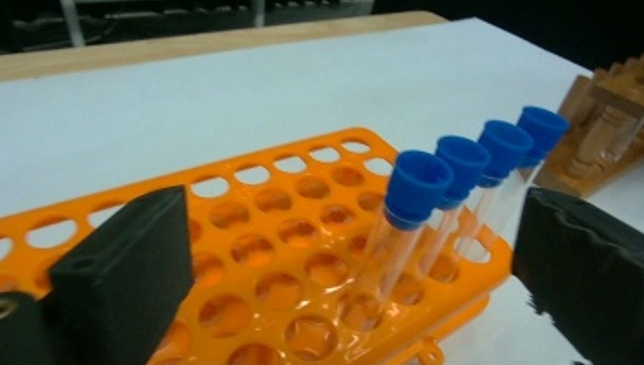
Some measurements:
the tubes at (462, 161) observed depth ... 4.5 inches
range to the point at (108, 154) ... 10.7 inches
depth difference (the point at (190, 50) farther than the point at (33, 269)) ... 12.2 inches
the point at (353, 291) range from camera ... 6.0 inches
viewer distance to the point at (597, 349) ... 2.7 inches
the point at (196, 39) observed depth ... 18.9 inches
